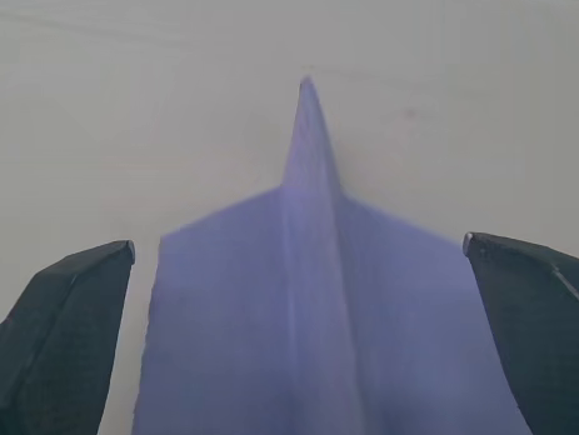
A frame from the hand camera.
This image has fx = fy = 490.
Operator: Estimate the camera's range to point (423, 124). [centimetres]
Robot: It's about 19.2 cm away.
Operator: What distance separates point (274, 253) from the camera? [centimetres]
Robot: 12.7 cm.
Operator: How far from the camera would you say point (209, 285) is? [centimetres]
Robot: The camera is 12.2 cm from point (209, 285).
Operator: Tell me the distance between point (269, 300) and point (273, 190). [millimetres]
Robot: Around 46 mm, point to point.
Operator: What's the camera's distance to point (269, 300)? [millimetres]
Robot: Depth: 119 mm.
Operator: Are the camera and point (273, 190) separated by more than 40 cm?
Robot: nope
